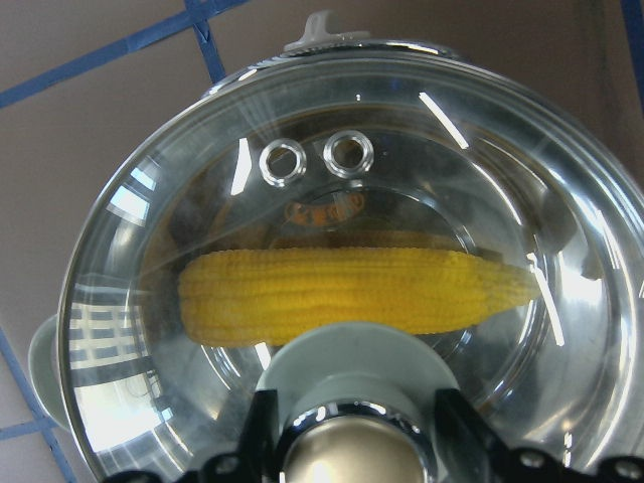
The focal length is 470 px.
Input: If you want to line up with the lid at (x=276, y=178), is it a left or a right move? Answer in a sentence.
Output: Horizontally, the lid at (x=276, y=178) is offset from the gripper to the left.
Input: The gripper must shift which way to line up with the corn at (x=245, y=297), left or right? Answer in a sentence.
Output: For alignment with the corn at (x=245, y=297), the direction of travel is left.
Input: Checking: how far is the pot handle at (x=45, y=384) from my camera right now? Answer in a sentence.
Output: The distance from the camera to the pot handle at (x=45, y=384) is 22.3 centimeters.
Input: What vertical jog, in the gripper frame, puts the fingertips in line with the lid at (x=276, y=178)? Answer in a sentence.
Output: To line the gripper up with the lid at (x=276, y=178) in its own frame, it must move 8.2 centimeters up.
Input: How much approach distance remains between the fingertips and the lid at (x=276, y=178)? Answer in a sentence.
Output: Measured along the approach axis, the fingertips are short of the lid at (x=276, y=178) by 6.0 centimeters.
Input: Relative to where the hand is now, is the pot handle at (x=45, y=384) left or right? Answer in a sentence.
Output: With respect to the fingers, the pot handle at (x=45, y=384) is located on the left.
